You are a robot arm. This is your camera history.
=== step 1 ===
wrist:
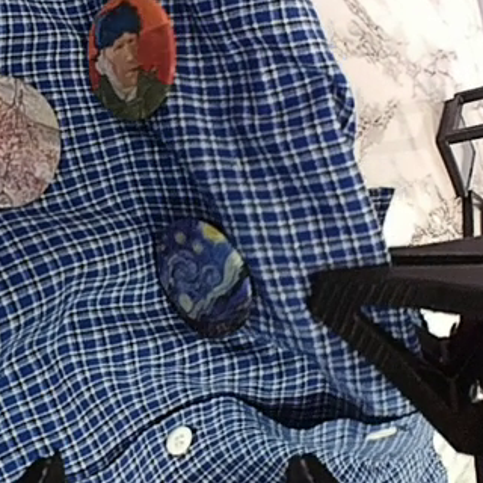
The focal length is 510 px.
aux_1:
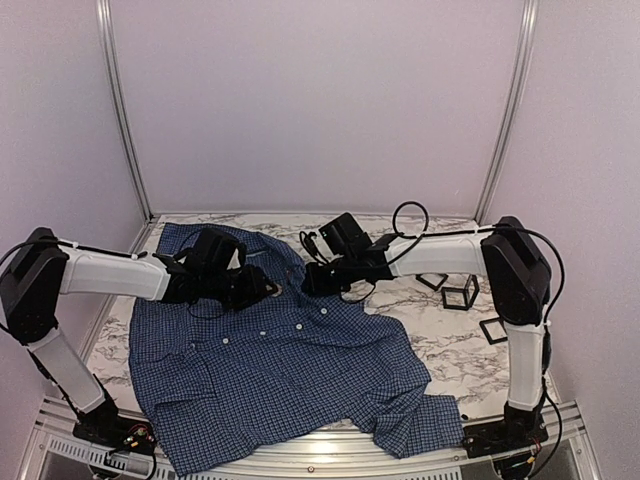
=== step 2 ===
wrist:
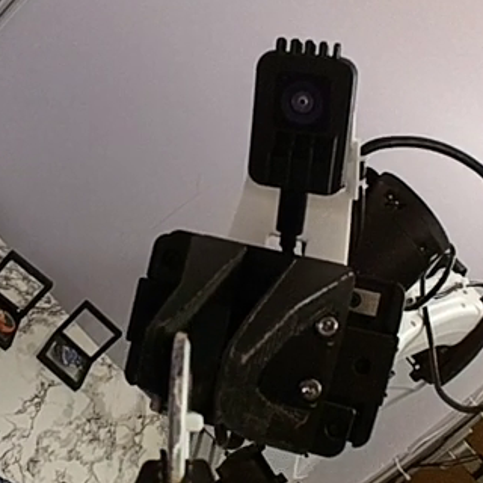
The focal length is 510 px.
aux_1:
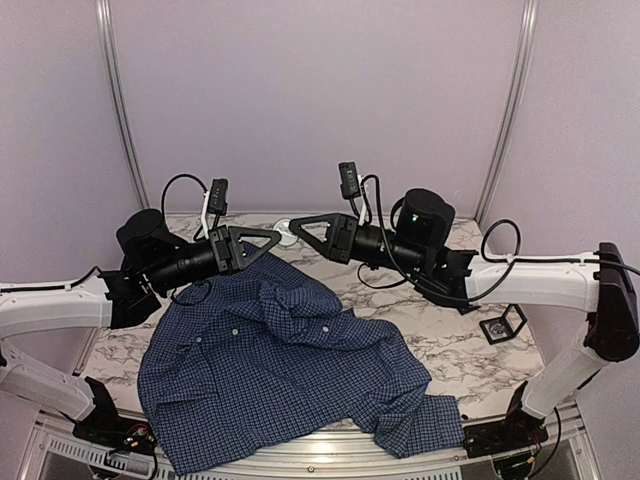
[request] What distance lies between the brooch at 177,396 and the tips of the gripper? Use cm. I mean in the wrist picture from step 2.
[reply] About 2.1 centimetres.
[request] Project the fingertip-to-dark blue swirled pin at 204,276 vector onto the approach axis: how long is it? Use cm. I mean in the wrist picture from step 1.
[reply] About 9.5 centimetres.
